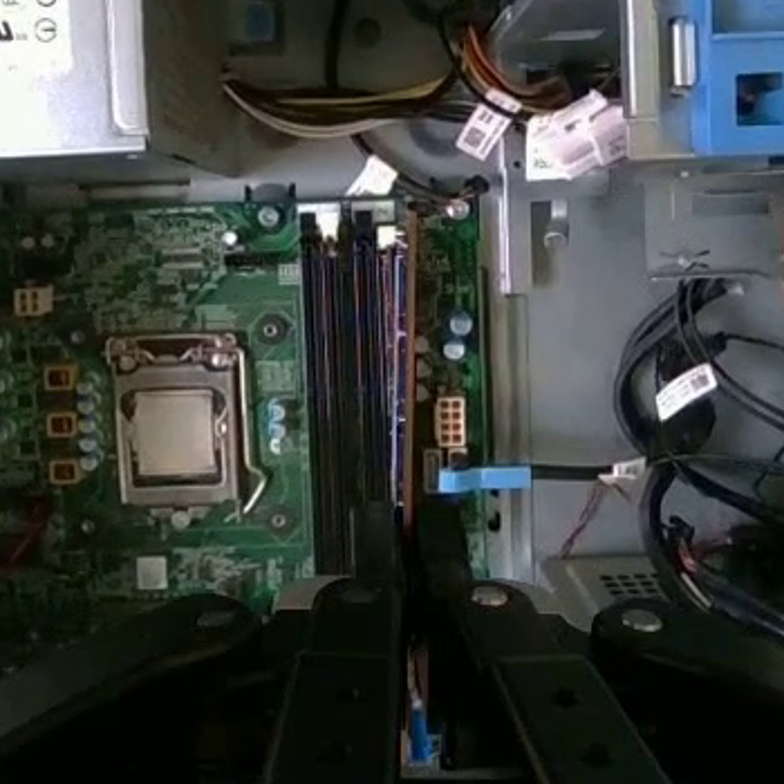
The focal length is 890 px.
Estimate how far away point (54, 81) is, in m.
0.196
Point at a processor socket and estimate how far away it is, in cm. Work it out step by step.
Pixel: (182, 384)
Edges: (176, 335), (195, 504)
Apparent size = sqrt((195 - 176)^2 + (504 - 335)^2) = 170 px
True size ≈ 6.6 cm
Depth = focal length * true size / apparent size = 890 * 6.6 / 170 = 34.6 cm
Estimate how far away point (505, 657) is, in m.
0.099
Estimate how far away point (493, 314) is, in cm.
35.0
